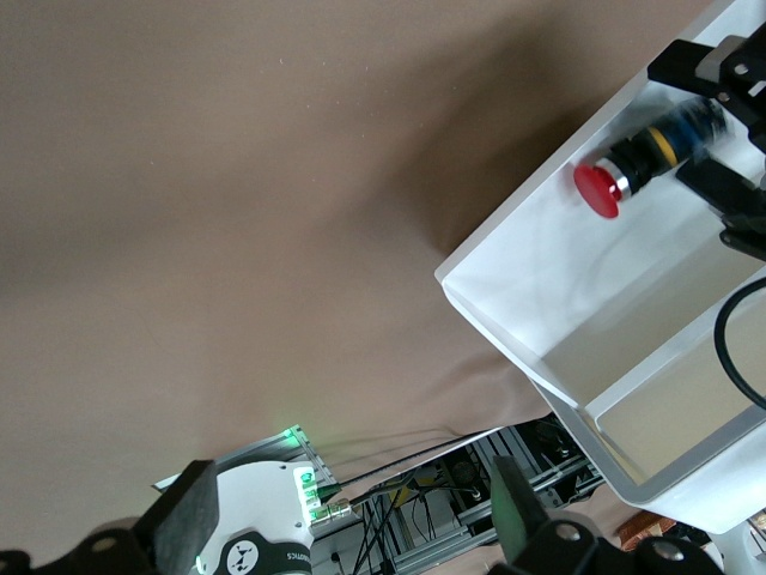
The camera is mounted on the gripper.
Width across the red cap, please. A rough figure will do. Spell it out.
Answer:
Twenty-two millimetres.
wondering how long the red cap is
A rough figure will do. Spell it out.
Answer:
Thirty-nine millimetres.
